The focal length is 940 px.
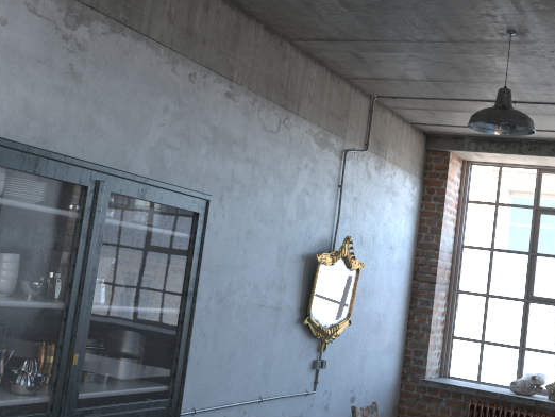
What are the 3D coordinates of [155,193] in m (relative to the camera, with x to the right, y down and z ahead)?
(-0.70, -0.09, 5.42)

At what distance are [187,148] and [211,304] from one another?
4.29ft

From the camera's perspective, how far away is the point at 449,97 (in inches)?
384

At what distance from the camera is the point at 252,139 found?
7.75m

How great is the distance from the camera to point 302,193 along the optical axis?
28.7ft

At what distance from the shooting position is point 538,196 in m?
12.3

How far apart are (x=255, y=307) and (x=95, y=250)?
3.29m

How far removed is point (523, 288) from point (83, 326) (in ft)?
27.8

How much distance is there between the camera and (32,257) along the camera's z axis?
14.9 feet

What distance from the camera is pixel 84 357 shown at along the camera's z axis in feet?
16.4

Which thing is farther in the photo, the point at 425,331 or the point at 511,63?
the point at 425,331

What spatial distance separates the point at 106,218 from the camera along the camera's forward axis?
505 centimetres

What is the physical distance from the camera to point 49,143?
17.8 feet

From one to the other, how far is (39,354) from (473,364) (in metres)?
8.73

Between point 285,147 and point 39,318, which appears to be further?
point 285,147

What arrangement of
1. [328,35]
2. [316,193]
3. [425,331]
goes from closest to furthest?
[328,35], [316,193], [425,331]

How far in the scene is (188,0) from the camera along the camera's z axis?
21.8ft

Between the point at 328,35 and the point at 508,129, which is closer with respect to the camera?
the point at 508,129

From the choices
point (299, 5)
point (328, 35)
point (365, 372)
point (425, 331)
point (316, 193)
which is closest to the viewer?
point (299, 5)

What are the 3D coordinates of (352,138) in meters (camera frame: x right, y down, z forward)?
(0.78, -0.73, 9.79)

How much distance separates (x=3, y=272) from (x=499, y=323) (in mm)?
9097

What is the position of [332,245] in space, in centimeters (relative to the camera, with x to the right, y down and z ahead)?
(55, 36, 954)

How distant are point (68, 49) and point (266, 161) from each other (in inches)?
111
